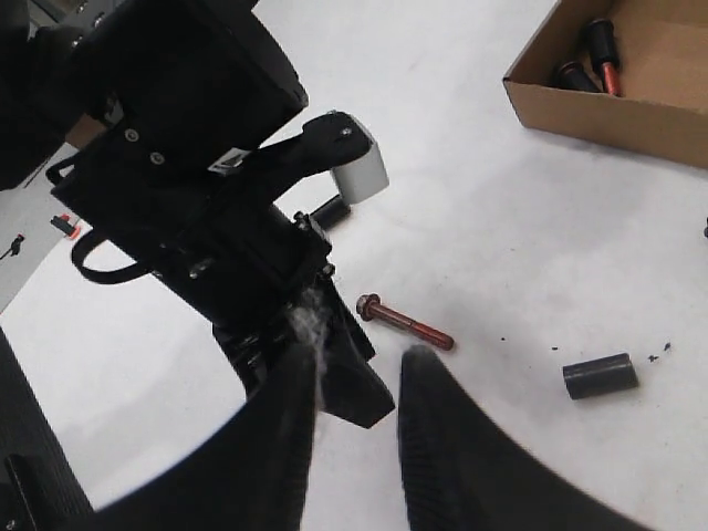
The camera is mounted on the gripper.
Input: how far is the spot at (447,437) from the spot at (541,42) in real life
Reply in plain English.
Output: 35.5 centimetres or so.
Input: distance from camera to the spot at (447,437)? Reply in plain English.
Output: It's 8.3 centimetres away.
Input: Depth check: which is nearer the camera, the spot at (105,180) or the spot at (320,462)? Reply in plain English.
Output: Pretty sure it's the spot at (105,180).
Input: Quick one: depth of the spot at (224,468)? Reply in plain English.
Output: The camera is 7.1 centimetres from the spot at (224,468).
Input: How far are the spot at (124,298) and the spot at (655,229) from each other? Reply in plain English.
Output: Looks like 48.4 centimetres.
